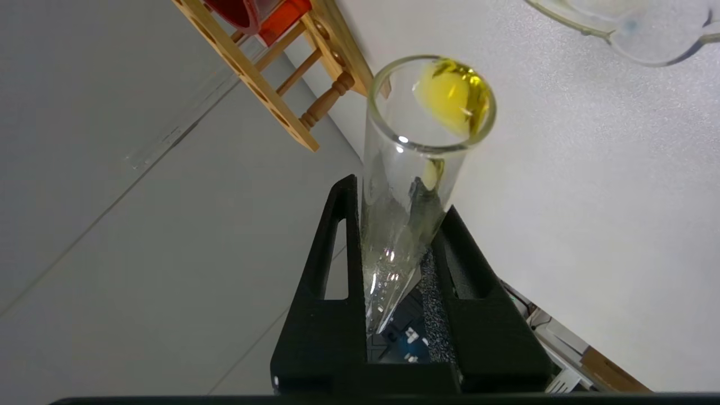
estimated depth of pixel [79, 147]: 16.5 inches
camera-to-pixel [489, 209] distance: 14.7 inches
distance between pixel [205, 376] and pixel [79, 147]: 20.6 inches
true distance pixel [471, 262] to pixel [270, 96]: 9.0 inches
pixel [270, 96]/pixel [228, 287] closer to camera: Pixel [270, 96]
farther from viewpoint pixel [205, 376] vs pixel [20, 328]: Pixel [205, 376]
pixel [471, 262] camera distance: 3.7 inches
